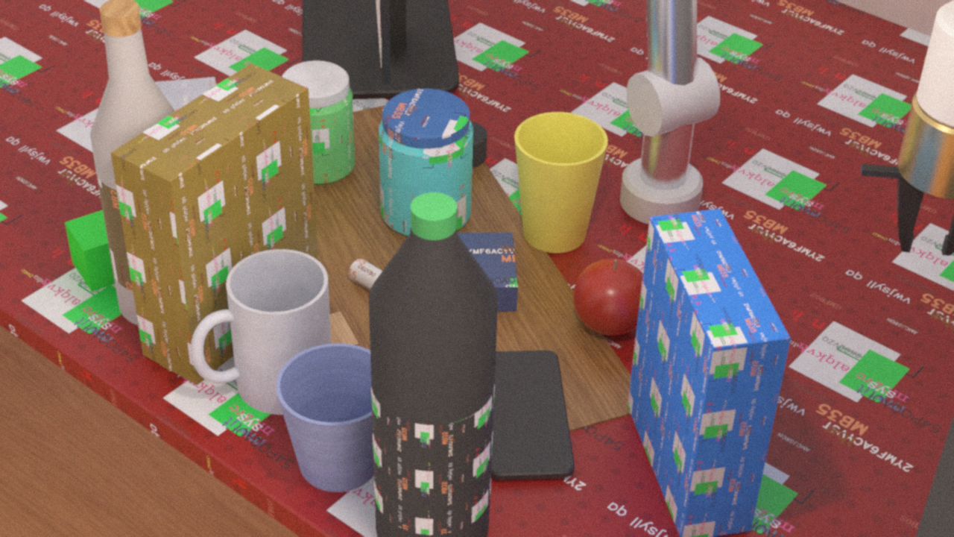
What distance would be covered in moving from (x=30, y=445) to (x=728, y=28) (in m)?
1.191

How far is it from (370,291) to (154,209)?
0.244 meters

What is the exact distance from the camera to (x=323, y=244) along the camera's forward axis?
4.740ft

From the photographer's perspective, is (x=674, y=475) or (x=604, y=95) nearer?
(x=674, y=475)

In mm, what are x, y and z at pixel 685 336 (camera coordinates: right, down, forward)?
(151, 49, 1105)

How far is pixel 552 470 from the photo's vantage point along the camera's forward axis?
1.217 metres

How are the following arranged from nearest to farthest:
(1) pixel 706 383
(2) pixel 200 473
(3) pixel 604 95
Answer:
(1) pixel 706 383 → (3) pixel 604 95 → (2) pixel 200 473

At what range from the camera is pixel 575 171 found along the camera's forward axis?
1.369 meters

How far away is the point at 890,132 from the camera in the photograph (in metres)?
1.613

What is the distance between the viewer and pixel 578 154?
4.727ft

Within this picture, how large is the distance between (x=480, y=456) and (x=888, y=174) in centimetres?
36.4

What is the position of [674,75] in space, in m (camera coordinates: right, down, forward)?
(0.180, -0.176, 1.391)

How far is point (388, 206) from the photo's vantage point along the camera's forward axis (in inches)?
56.83

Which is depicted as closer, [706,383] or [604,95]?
[706,383]

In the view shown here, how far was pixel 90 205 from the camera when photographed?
1487 millimetres

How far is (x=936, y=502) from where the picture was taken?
72.8 cm

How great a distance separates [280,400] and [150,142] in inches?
8.95
